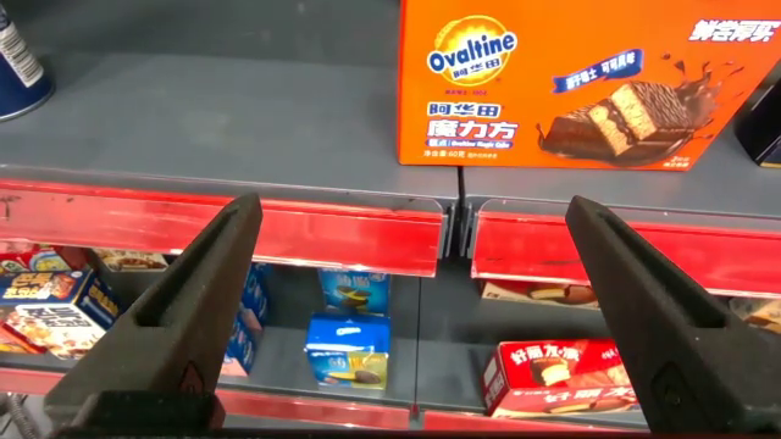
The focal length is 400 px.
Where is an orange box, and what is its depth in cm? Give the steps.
Location: (549, 84)
Edges: (400, 85), (757, 85)
Span in the image = 757 - 400 = 357 px
Real span ≈ 17.4 cm
Distance from the camera = focal length × real span / span in the image = 400 × 17.4 / 357 = 19.5 cm
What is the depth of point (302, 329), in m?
0.592
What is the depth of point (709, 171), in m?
0.243
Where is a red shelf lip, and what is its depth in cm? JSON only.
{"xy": [326, 235], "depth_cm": 23.1}
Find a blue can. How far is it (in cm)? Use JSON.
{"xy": [26, 83], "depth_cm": 26.3}
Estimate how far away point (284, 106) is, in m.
0.279
